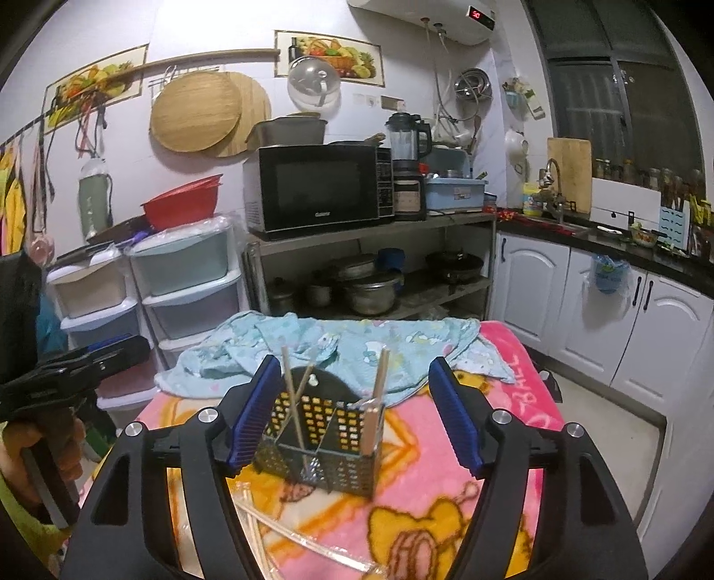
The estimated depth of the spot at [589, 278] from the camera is 87.8 centimetres.
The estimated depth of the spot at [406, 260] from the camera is 149.7 centimetres.
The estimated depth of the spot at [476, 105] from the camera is 126.5 centimetres.
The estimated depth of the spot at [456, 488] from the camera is 27.4 centimetres.
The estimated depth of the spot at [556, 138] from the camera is 116.1 centimetres.
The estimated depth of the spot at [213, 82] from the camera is 74.7 centimetres.
